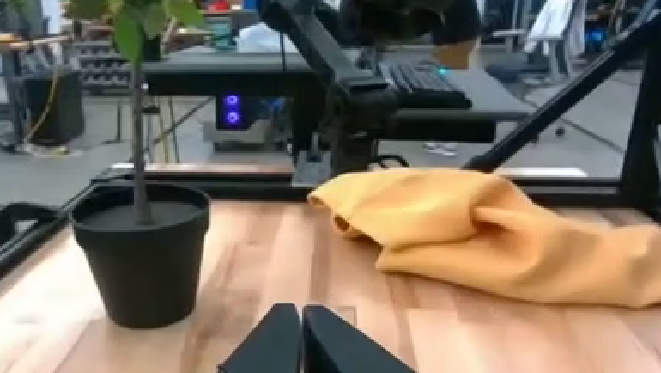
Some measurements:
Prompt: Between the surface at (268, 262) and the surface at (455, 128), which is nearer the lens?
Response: surface at (268, 262)

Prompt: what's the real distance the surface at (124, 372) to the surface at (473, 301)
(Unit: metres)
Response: 0.342

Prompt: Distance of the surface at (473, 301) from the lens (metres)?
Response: 0.572

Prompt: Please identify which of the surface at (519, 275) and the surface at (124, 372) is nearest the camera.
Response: surface at (124, 372)

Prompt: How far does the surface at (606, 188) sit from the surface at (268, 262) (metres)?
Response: 0.520

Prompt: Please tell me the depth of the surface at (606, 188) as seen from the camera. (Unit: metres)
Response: 0.859

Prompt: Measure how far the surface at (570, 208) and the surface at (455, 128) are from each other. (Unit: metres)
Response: 0.377

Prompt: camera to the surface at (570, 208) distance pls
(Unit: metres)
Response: 0.841

